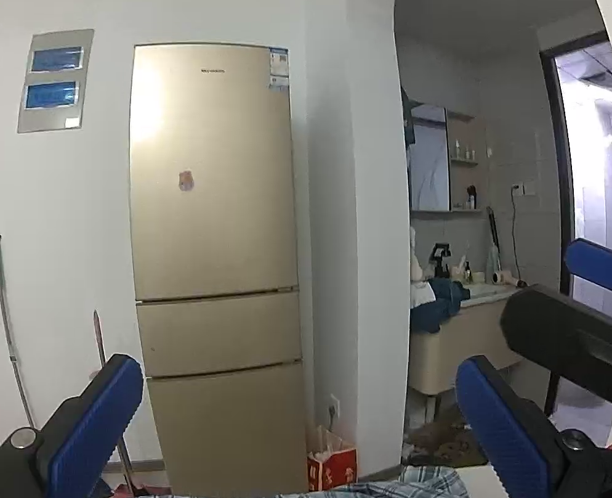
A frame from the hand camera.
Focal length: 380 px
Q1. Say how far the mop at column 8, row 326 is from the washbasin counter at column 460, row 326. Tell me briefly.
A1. Approximately 2.03 m.

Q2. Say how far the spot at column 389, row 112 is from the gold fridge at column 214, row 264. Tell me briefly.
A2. Approximately 0.89 m.

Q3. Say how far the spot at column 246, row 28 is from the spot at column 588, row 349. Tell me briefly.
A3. Approximately 1.96 m.

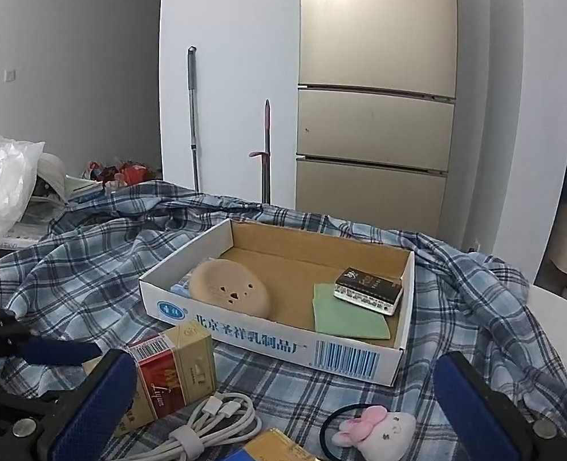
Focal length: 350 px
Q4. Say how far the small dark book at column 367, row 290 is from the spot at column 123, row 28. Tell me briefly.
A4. Approximately 3.57 m.

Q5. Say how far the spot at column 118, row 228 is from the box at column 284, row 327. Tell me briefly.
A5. Approximately 0.33 m.

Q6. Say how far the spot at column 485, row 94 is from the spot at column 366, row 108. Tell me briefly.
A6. Approximately 0.77 m.

